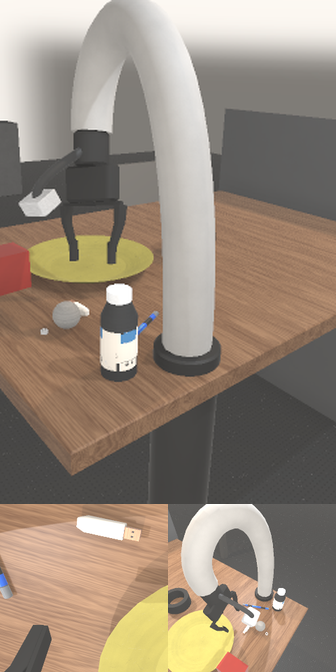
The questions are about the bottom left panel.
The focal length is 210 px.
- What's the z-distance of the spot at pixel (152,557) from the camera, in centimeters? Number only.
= 15.5
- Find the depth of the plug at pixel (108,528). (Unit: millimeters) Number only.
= 148
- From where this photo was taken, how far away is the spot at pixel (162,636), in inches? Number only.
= 6.8
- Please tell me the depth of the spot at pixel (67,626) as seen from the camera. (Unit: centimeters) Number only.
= 21.3
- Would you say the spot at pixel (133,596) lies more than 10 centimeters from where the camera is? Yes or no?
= yes
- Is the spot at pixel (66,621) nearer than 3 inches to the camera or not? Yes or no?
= no
